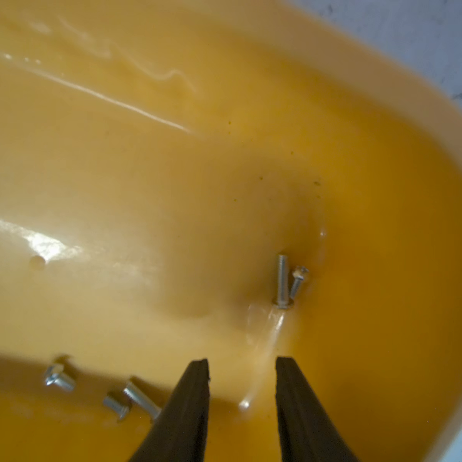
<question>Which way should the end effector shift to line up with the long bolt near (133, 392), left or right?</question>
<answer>Left.</answer>
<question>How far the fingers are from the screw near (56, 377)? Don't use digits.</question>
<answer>Nine centimetres.</answer>
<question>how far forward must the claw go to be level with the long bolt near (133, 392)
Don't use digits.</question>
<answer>Two centimetres.</answer>
